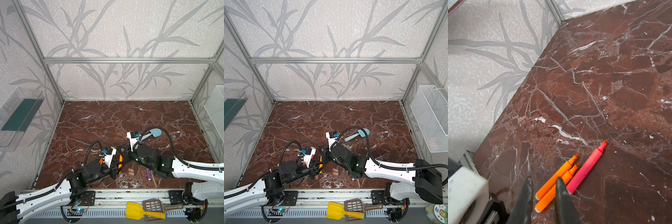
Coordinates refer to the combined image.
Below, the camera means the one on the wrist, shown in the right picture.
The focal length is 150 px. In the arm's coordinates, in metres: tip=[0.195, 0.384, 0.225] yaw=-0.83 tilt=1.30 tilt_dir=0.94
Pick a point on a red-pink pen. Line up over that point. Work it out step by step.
Red-pink pen: at (585, 169)
Spot straight below the gripper: (540, 183)
Offset right in the image ≈ -0.037 m (measured parallel to the ground, though from here the point appears right of the landing spot)
Offset up in the image ≈ 0.075 m
Image right, in the arm's axes = (cos(yaw), sin(yaw)) = (cos(-0.83), sin(-0.83)) = (0.675, -0.738)
Image up, in the arm's axes = (-sin(yaw), cos(yaw)) = (0.738, 0.675)
Move = offset right · image right + offset up · image up = -0.037 · (0.675, -0.738) + 0.075 · (0.738, 0.675) = (0.030, 0.078) m
Goal = tip + move = (0.195, 0.384) + (0.030, 0.078) = (0.225, 0.462) m
Length of the move = √(0.030² + 0.078²) = 0.084 m
Lined up already (within 0.02 m)? 0.084 ≥ 0.02, so no
